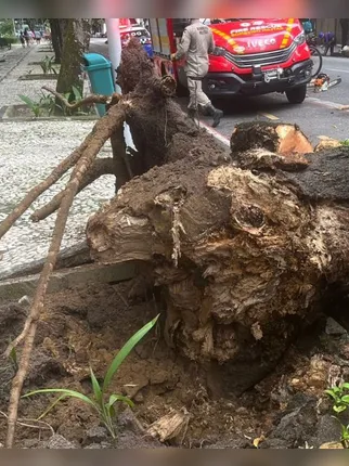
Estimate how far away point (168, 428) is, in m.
1.975
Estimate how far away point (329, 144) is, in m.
3.763
